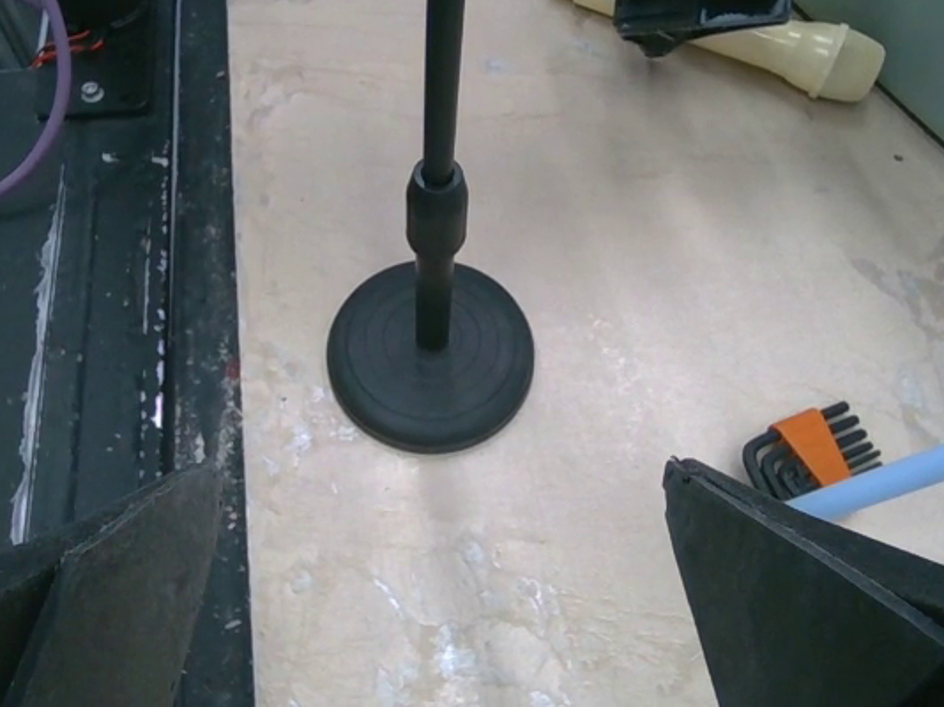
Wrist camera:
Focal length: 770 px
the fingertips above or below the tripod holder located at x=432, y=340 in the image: below
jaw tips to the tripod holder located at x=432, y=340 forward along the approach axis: 7.4 inches
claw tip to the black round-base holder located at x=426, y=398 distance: 9.5 inches
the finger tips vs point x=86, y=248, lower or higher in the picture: lower
